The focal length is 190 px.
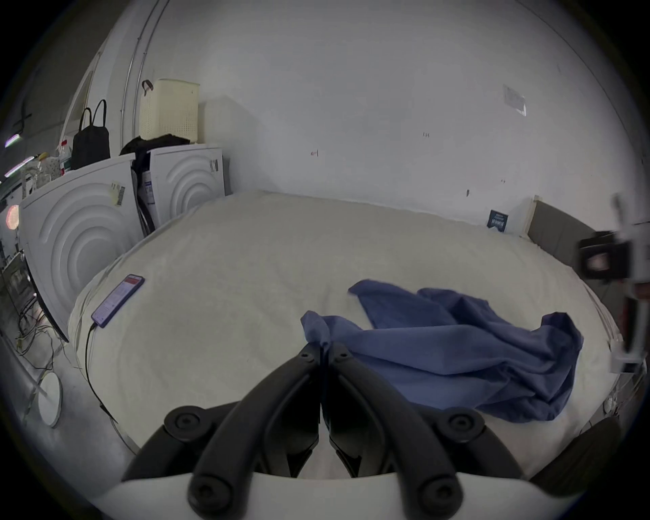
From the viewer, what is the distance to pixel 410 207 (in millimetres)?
1092

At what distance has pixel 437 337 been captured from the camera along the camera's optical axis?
21.1cm

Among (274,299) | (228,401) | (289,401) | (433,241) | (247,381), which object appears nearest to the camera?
(289,401)

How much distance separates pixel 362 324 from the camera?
28.2 cm

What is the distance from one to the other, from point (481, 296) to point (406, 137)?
3.189ft

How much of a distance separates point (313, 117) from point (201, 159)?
2.289 feet

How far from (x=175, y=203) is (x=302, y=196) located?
0.686 meters

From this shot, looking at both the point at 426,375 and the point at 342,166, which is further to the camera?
the point at 342,166

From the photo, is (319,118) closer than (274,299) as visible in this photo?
No

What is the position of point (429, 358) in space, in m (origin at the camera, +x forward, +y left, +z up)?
(0.202, -0.132, -0.124)

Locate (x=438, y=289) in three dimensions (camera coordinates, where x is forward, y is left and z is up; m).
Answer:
(0.339, -0.225, -0.058)

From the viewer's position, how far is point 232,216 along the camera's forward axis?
2.193ft

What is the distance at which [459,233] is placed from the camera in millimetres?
728

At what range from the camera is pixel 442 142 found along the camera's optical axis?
2.800 ft

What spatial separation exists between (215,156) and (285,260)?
1.024 metres

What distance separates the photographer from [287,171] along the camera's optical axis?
44.80 inches

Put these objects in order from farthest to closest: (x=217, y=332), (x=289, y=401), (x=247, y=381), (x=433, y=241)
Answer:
(x=433, y=241) > (x=217, y=332) > (x=247, y=381) > (x=289, y=401)

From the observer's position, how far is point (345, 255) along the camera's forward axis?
1.511ft

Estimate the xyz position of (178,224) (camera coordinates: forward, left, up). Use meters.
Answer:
(0.582, 0.553, 0.135)

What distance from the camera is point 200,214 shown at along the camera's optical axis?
0.683m

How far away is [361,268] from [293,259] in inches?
5.96

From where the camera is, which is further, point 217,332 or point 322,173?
point 322,173

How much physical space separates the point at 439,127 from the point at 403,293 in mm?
1111
